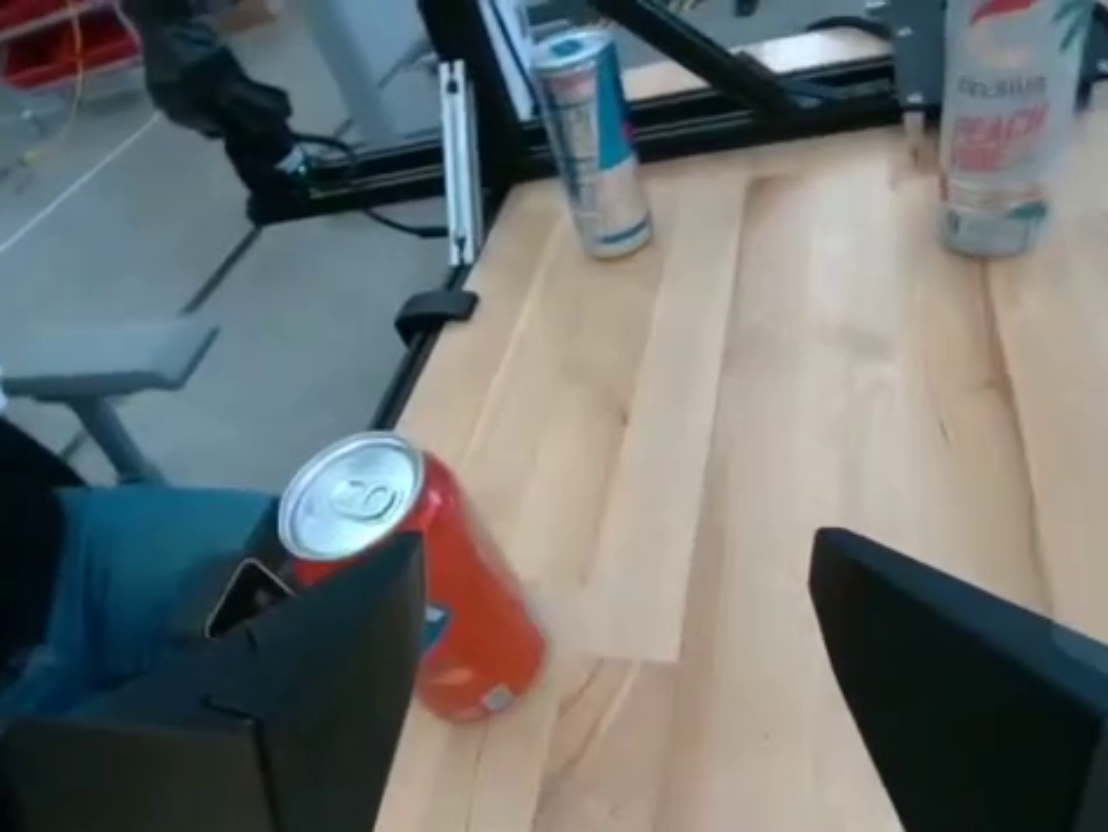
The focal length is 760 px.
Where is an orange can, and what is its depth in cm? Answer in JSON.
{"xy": [371, 490], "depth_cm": 25.7}
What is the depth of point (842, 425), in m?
0.368
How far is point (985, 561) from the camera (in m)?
0.301
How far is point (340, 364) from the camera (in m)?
1.995
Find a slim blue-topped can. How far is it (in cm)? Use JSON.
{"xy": [575, 62], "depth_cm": 43.4}
